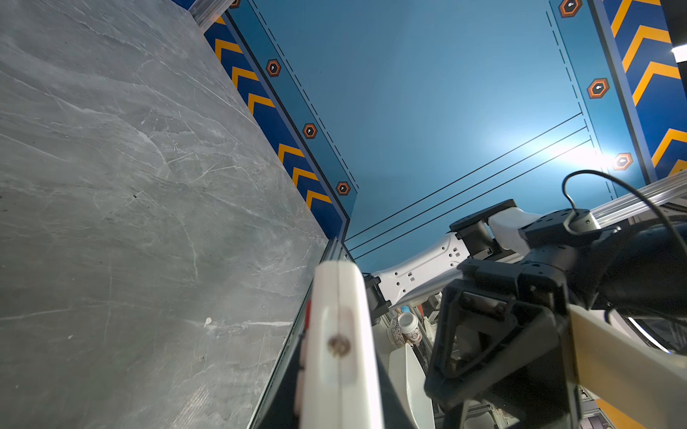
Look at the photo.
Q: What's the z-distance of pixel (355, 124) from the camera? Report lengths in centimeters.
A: 71.5
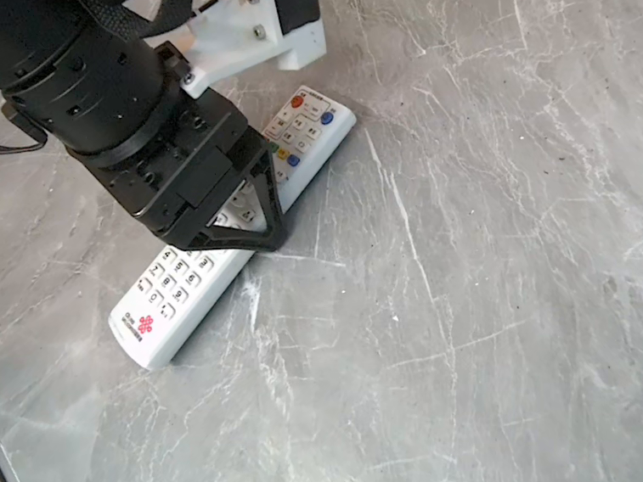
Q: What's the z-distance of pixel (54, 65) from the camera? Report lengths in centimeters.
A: 24.4
